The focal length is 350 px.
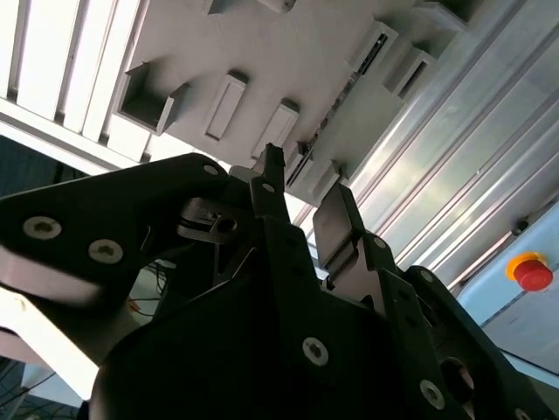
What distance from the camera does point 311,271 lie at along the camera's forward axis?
8.7 centimetres

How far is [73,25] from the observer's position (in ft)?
0.867

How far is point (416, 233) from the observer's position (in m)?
0.358

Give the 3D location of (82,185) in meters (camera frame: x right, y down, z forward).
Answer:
(-0.047, -0.005, 0.083)

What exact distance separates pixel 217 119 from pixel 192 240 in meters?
0.196

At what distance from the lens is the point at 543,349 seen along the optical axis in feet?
1.317

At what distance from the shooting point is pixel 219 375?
61mm

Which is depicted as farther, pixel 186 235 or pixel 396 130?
pixel 396 130

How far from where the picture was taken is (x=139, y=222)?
8.6cm

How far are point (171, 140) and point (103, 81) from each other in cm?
7.1

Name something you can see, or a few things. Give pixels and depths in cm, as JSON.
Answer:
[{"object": "ram", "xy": [367, 61], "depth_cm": 24.5}]

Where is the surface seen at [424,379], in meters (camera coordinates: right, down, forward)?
(0.031, 0.036, 0.073)

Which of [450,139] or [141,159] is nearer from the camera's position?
[450,139]

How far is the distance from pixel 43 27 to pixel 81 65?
0.114ft

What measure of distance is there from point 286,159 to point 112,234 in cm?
24.2

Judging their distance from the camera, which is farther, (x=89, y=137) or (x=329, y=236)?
(x=89, y=137)

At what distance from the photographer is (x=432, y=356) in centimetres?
8.0

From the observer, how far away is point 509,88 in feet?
0.915
